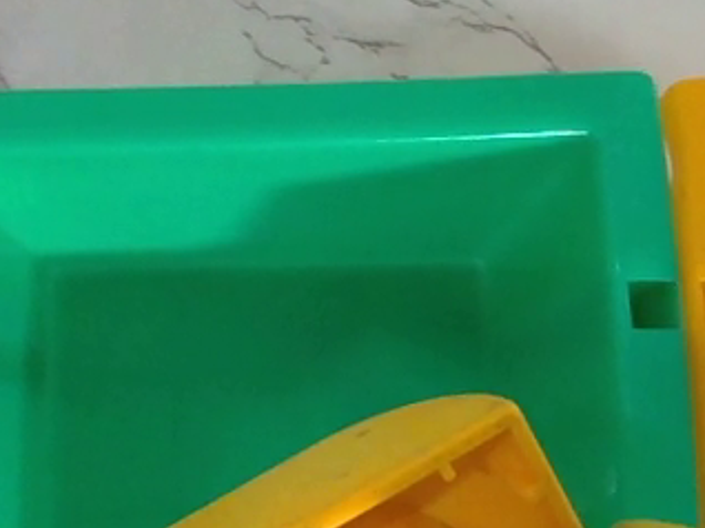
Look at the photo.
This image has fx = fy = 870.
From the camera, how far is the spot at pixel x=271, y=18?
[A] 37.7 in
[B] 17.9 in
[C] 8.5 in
[C]

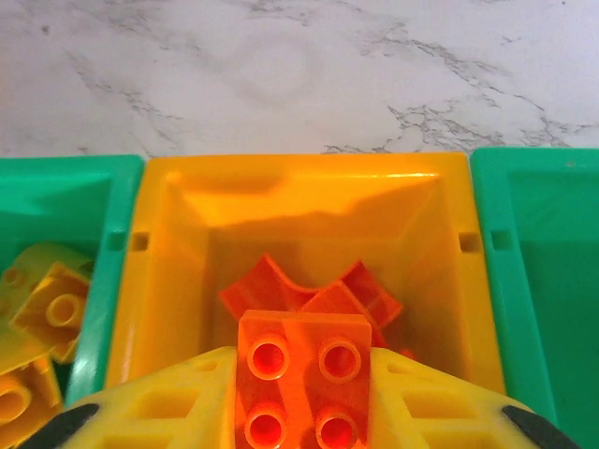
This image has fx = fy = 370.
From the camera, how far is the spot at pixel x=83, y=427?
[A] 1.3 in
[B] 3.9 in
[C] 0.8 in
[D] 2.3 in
[D]

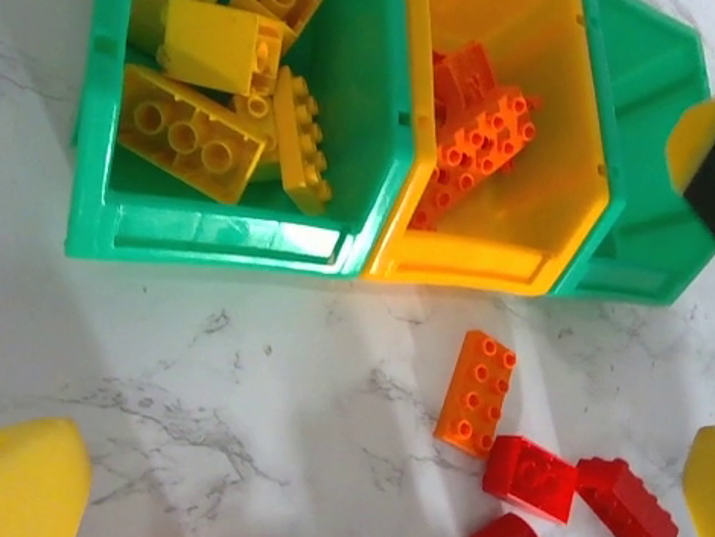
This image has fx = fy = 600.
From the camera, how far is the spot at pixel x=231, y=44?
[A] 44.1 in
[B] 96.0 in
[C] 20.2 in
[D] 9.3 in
[D]

